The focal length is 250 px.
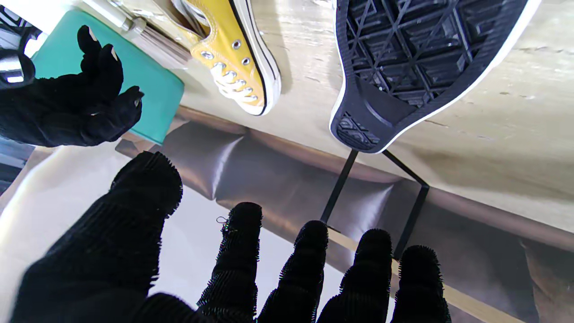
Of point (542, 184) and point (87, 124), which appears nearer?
point (87, 124)

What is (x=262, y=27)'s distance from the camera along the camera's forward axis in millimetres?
246

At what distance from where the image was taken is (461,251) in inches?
16.52

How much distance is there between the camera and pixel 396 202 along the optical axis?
482mm

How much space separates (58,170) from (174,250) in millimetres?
504

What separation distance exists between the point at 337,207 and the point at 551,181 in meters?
0.324

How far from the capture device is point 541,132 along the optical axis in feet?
0.664

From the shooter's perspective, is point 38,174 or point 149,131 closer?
point 149,131

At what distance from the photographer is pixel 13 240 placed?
30.38 inches

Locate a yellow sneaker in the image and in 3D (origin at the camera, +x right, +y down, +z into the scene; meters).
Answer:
(238, 63), at (-0.041, -0.105, 0.237)

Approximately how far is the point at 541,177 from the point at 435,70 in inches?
10.04

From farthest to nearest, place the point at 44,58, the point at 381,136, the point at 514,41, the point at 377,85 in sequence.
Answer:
the point at 44,58
the point at 381,136
the point at 377,85
the point at 514,41

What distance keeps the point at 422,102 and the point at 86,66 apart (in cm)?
29.9

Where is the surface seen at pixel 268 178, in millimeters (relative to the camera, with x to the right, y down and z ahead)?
(-29, 18, 604)

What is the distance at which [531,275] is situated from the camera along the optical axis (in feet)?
1.227

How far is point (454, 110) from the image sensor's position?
9.09 inches

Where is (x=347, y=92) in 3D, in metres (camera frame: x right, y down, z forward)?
(0.051, -0.060, 0.186)

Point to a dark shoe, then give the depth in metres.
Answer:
(417, 58), 0.125 metres

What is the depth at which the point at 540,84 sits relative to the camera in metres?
0.163
